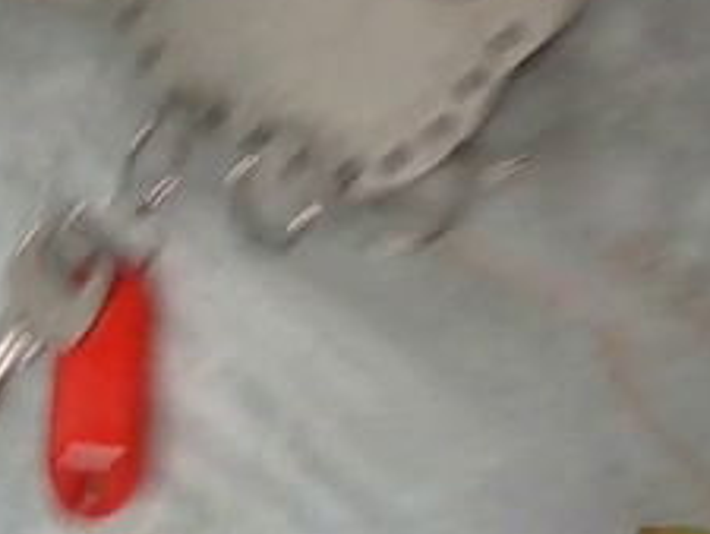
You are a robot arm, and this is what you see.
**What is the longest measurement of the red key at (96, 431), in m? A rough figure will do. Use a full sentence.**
The span of the red key at (96, 431) along its longest direction is 0.04 m.

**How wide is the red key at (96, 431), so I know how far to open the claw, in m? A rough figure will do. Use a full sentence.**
The red key at (96, 431) measures 0.02 m across.

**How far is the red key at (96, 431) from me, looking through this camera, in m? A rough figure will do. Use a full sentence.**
From the lens, the red key at (96, 431) is about 0.23 m away.

